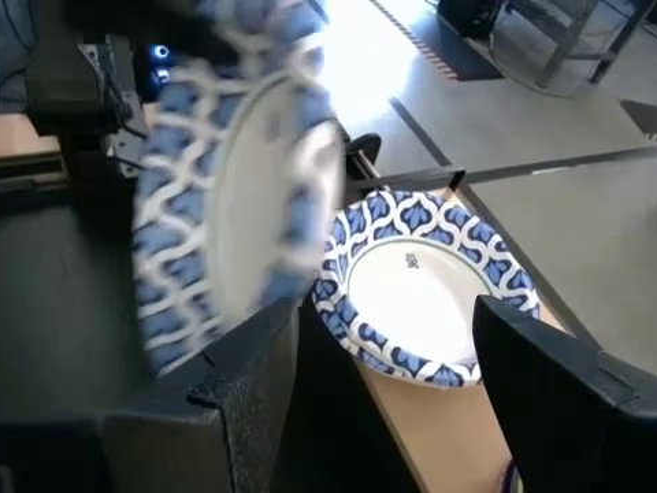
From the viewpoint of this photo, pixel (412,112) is 2.52 meters away.
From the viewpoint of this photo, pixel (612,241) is 2.09 meters away.
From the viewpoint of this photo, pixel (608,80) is 3.42 meters away.
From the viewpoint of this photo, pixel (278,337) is 0.08 meters away.
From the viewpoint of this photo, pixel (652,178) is 2.54 meters away.
